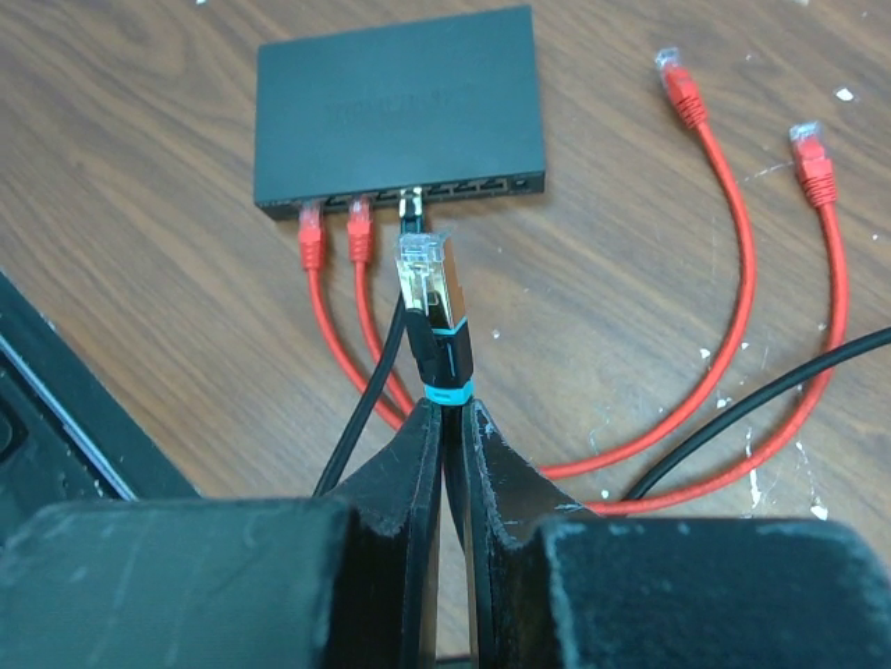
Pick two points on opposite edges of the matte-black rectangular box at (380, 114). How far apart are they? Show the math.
True span: about 15.6 cm
Edges: (257, 128), (538, 98)
Apparent span = sqrt((538 - 257)^2 + (128 - 98)^2) = 283 px
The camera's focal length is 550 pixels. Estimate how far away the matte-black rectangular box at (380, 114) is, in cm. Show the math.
Depth = focal length * true span / apparent span = 550 * 15.6 / 283 = 30.3 cm
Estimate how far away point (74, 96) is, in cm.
35.8
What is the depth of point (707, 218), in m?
0.286
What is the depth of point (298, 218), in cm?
31.8
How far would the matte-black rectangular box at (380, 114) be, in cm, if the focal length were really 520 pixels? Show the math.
Depth = focal length * true span / apparent span = 520 * 15.6 / 283 = 28.7 cm
